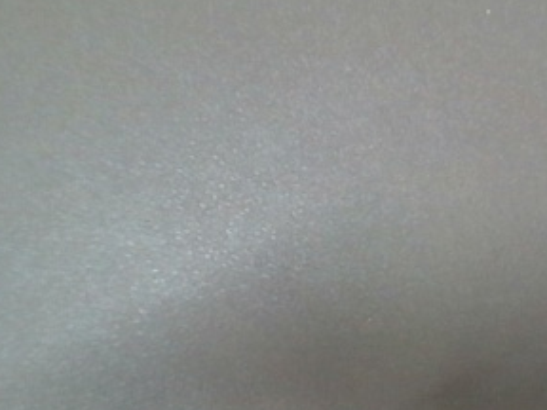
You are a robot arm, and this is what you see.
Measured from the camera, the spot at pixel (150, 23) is 17.5 centimetres away.
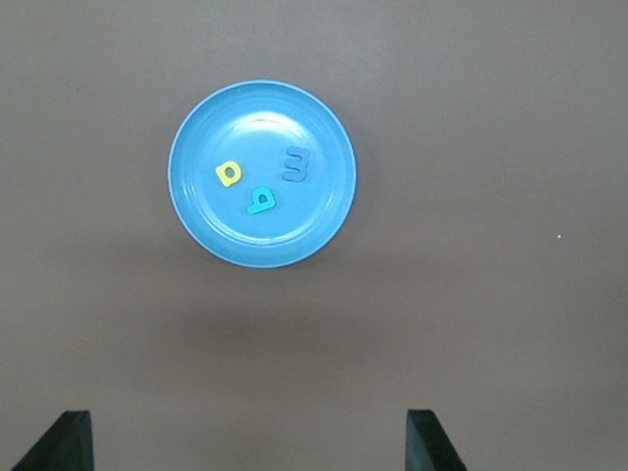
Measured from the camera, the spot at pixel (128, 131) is 56.3 centimetres away.
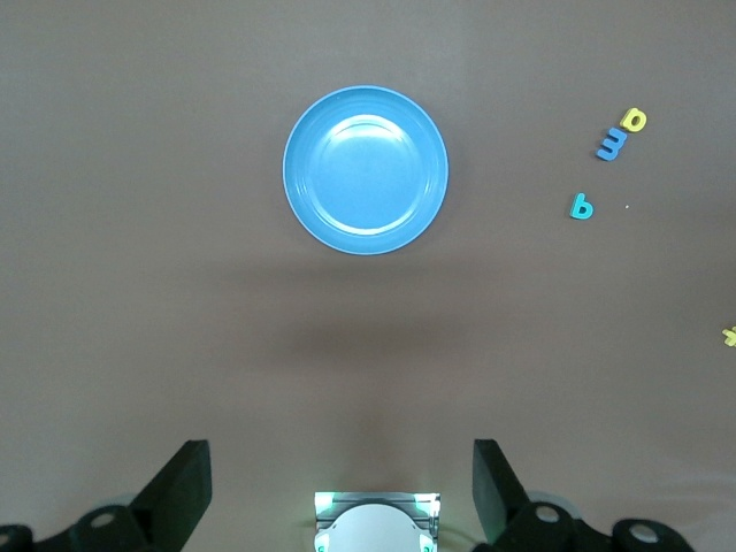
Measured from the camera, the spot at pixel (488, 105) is 53.5 centimetres away.
